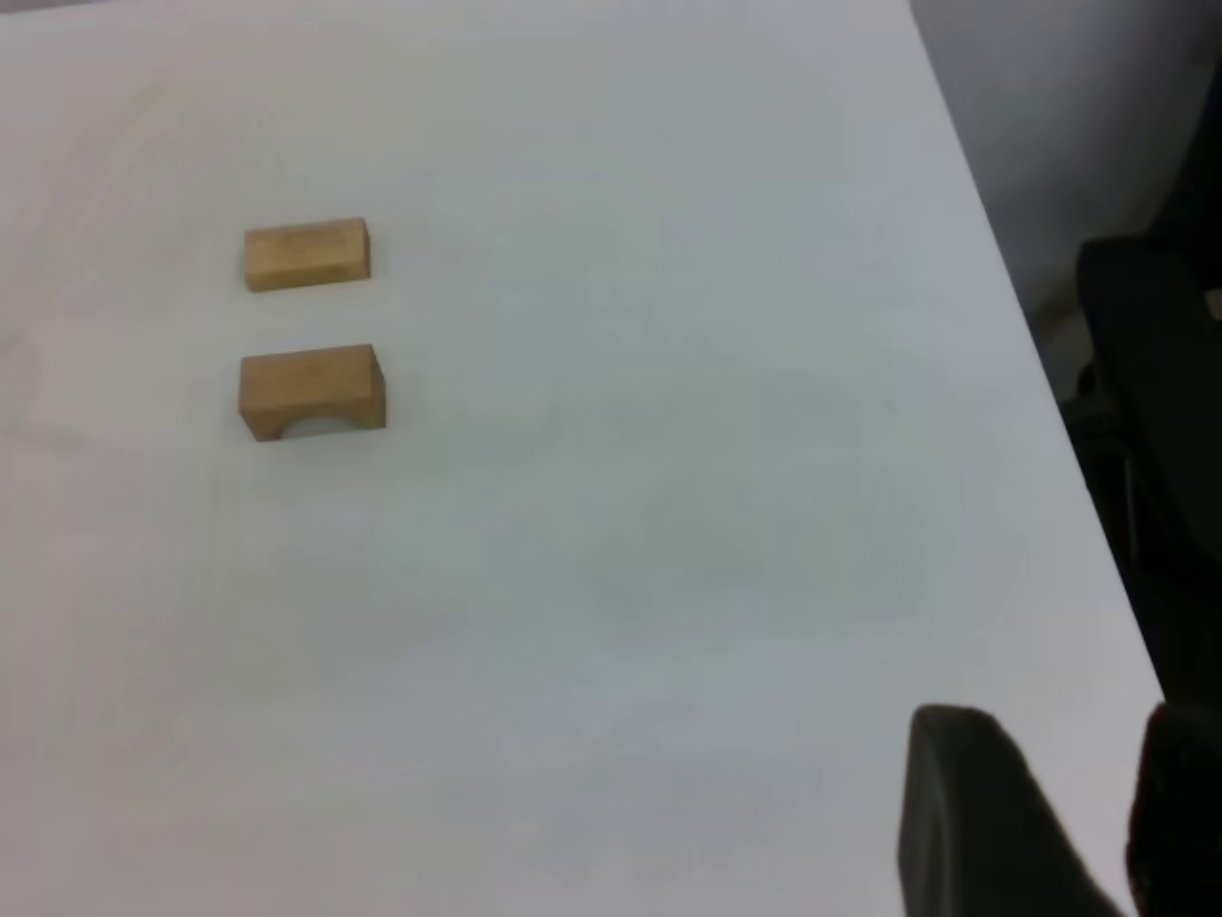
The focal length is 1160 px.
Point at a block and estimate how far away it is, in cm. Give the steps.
Pixel: (337, 381)
Edge pixels: (238, 400), (383, 385)
Apparent span = √((383 − 238)² + (400 − 385)²) = 146 px
Real span ≈ 6.4 cm
Depth = focal length × real span ÷ apparent span = 1160 × 6.4 ÷ 146 = 50.8 cm
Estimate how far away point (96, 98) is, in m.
0.664
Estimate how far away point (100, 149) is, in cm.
64.3
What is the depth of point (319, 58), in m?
0.676
